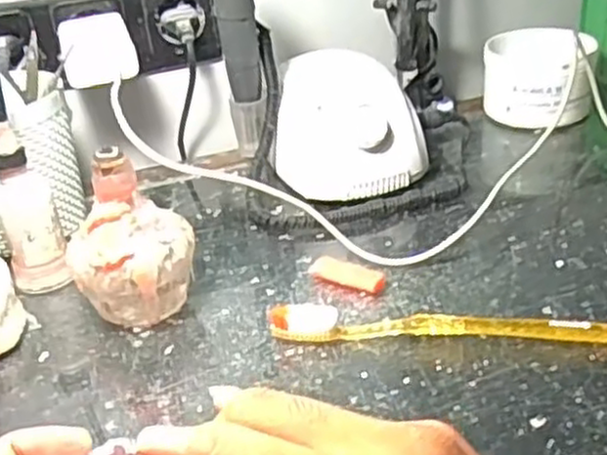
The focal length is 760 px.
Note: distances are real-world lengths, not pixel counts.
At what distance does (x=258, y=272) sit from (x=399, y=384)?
13.8 cm

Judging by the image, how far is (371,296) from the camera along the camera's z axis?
0.470m

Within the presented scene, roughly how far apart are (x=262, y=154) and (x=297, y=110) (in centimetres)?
4.8

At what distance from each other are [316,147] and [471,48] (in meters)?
0.249

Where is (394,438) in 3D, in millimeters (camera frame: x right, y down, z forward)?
(23, 54, 196)

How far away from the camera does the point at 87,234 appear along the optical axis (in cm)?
43.0

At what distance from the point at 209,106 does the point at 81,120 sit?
0.362 feet

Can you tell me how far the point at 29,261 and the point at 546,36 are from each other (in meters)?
0.452

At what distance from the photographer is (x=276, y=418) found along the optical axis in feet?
0.689

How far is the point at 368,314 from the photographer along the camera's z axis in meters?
0.459

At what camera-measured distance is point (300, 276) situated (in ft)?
1.629

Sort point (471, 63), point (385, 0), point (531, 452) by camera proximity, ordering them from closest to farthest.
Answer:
point (531, 452), point (385, 0), point (471, 63)

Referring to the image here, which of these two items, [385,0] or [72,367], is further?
[385,0]

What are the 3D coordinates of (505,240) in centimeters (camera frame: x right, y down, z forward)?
(13.5, 0.9, 51.6)

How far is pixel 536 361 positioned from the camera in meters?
0.413

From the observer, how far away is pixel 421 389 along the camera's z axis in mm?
400

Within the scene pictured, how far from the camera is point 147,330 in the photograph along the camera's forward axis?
0.458 meters

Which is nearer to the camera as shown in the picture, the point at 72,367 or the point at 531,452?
the point at 531,452

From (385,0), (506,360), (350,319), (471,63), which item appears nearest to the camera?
(506,360)

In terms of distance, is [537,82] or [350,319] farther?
[537,82]

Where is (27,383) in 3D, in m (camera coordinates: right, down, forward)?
(-0.156, 0.088, 0.428)

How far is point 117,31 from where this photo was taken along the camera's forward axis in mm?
577
